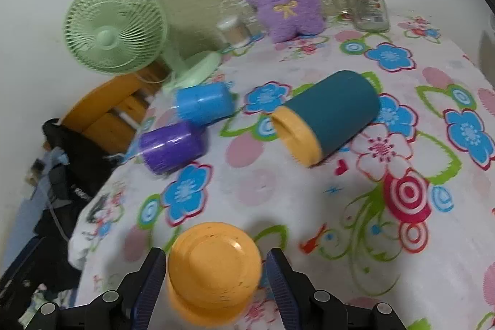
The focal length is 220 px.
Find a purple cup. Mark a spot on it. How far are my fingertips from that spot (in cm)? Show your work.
Where the fingertips would meet: at (217, 257), depth ≈ 12.9 cm
Purple cup: at (170, 147), depth ≈ 27.9 cm
Ahead = object depth - fingertip depth = 27.9 - 12.9 = 15.0 cm
Right of the fingertips ≈ -6.0 cm
Down from the fingertips ≈ -10.0 cm
Distance = √(ahead² + right² + down²) = √(15.0² + (-6.0)² + (-10.0)²) = 19.0 cm
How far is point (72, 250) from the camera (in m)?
0.553
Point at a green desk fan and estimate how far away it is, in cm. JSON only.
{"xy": [116, 28], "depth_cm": 27.5}
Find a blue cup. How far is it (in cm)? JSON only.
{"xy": [202, 105], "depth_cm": 28.9}
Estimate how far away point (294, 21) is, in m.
0.299
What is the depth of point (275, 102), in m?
0.278
